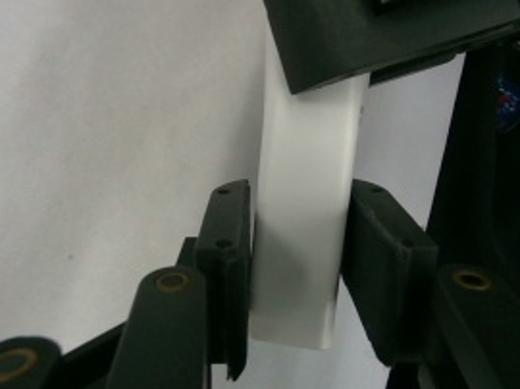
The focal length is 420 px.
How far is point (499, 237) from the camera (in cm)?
26.2
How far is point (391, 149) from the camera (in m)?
0.190
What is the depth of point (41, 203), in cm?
13.7
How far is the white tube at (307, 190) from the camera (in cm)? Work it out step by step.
Actual size: about 1.9 cm
Opposite edges: (259, 187), (350, 193)
Apparent size = sqrt((350 - 259)^2 + (193 - 187)^2) = 91 px
Depth = focal length * actual size / apparent size = 420 * 1.9 / 91 = 8.8 cm
